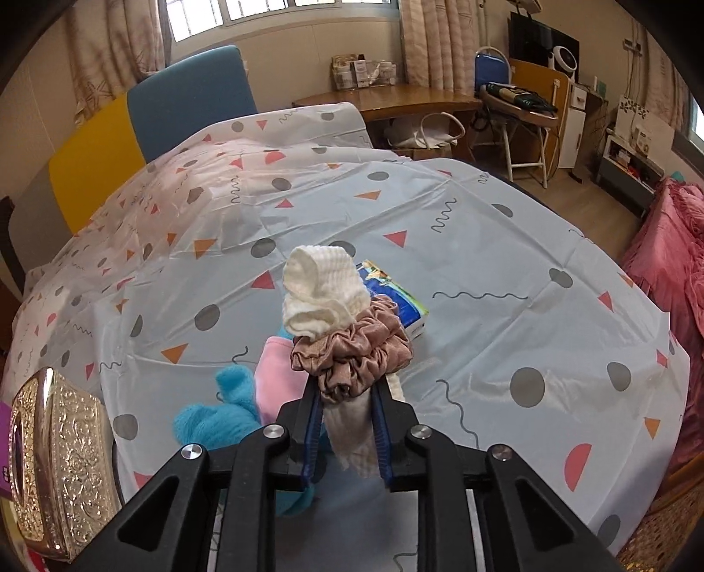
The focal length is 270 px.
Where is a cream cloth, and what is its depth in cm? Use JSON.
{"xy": [323, 286], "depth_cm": 10.4}
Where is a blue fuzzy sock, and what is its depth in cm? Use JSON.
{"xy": [220, 407], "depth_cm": 13.5}
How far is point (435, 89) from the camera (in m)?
0.807
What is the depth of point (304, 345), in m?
0.105
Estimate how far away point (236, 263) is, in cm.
29.3
